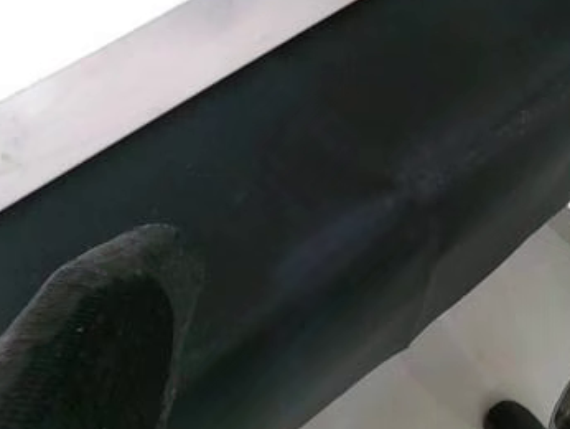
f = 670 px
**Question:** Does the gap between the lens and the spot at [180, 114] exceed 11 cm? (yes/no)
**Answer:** yes

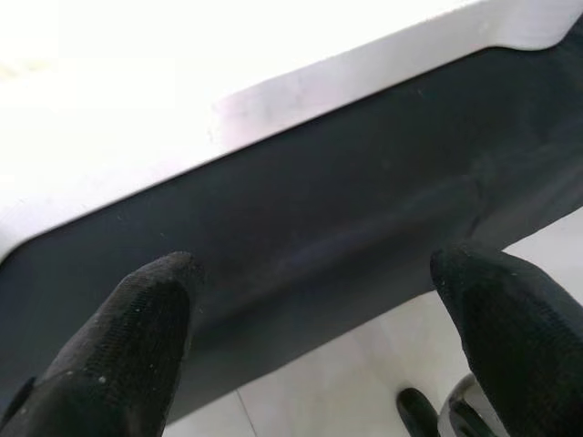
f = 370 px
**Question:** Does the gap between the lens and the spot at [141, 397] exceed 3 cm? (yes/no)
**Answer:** yes

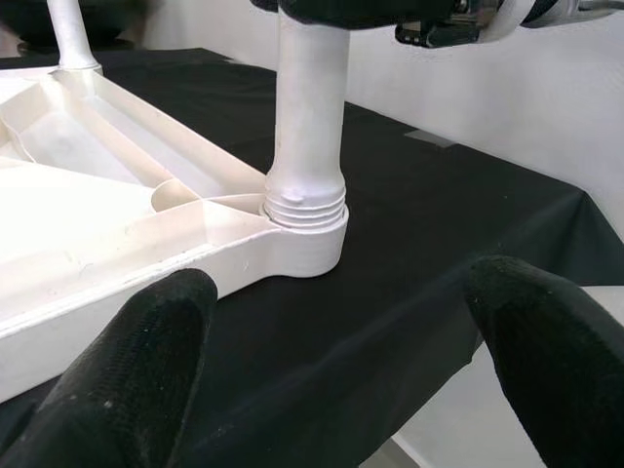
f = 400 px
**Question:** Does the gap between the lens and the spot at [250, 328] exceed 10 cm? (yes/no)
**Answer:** yes

